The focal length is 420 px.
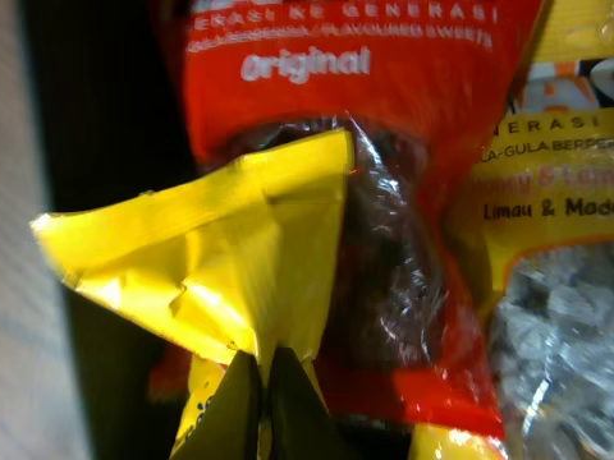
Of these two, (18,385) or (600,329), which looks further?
(18,385)

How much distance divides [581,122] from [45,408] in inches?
9.88

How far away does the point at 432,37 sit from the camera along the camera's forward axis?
0.11 metres

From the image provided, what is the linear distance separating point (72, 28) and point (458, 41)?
137 mm

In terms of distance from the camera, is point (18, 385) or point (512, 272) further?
point (18, 385)

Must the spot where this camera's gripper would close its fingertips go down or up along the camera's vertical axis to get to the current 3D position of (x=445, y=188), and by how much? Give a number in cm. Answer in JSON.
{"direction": "up", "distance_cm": 4.6}

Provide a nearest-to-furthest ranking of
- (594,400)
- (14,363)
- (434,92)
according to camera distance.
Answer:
(434,92)
(594,400)
(14,363)

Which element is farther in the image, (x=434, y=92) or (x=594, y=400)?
(x=594, y=400)

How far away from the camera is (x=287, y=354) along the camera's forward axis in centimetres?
8.9

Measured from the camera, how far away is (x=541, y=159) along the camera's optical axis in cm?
11.7

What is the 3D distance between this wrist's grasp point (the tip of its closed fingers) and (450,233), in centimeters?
7.1

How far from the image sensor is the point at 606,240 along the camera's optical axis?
114mm

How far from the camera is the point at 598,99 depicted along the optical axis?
11.9 centimetres

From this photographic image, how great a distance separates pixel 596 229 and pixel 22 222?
0.21m

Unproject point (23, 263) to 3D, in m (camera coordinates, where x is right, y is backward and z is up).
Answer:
(-0.130, -0.178, -0.016)

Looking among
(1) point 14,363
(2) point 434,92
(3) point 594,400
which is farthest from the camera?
(1) point 14,363

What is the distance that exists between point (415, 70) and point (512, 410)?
10.4 cm

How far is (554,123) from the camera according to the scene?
0.12 metres

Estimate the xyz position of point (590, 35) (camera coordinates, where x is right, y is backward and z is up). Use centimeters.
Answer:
(7.8, -12.2, 5.4)

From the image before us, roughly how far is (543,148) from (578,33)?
3.5cm

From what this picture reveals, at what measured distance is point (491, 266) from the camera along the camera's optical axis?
0.412 feet

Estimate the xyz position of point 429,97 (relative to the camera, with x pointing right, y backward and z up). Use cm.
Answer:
(3.1, -10.9, 3.4)

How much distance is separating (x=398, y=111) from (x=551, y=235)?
0.05 metres

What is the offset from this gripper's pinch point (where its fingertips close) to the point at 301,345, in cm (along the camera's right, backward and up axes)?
(0.9, -0.4, 0.7)

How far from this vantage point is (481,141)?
119mm

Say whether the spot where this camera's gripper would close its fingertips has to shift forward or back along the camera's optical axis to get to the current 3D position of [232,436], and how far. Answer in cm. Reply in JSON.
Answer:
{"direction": "back", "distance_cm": 3.6}

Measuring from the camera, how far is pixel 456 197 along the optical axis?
12.5cm
